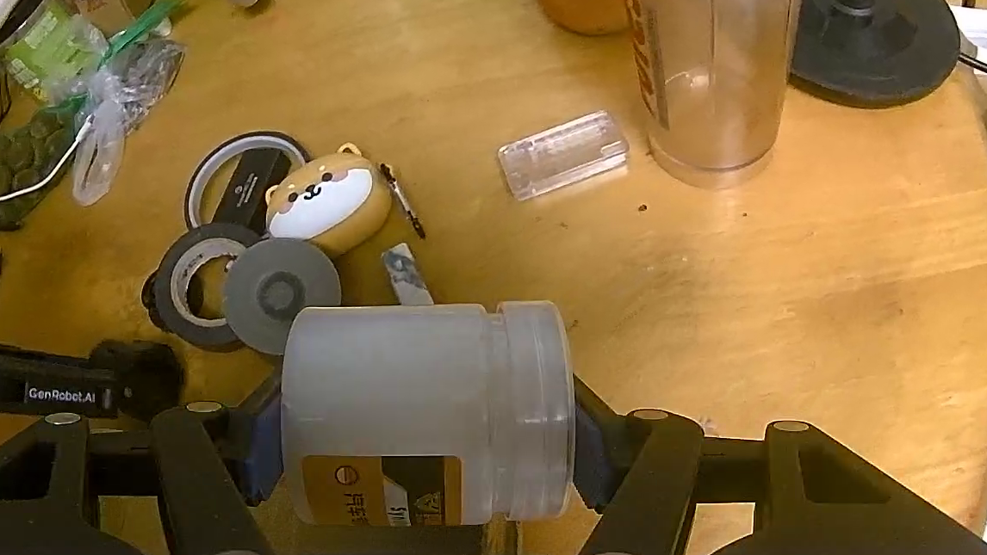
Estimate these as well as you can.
Which way should the gripper drift, left or right, to steer clear of the tape roll? right
If this photo were flipped left-to-right, on which side would the disc appear, right or left? right
If a robot told to pick up whichever of the tape roll or the frosted plastic jar is on the right grabbed the wrong one, which did it grab? the tape roll
For someone facing the lens head-on, which arm, right or left, would have to reach across their body to touch the disc? left
If depth keying removed only the more distant of the disc and the frosted plastic jar, would the frosted plastic jar disappear from the picture? no
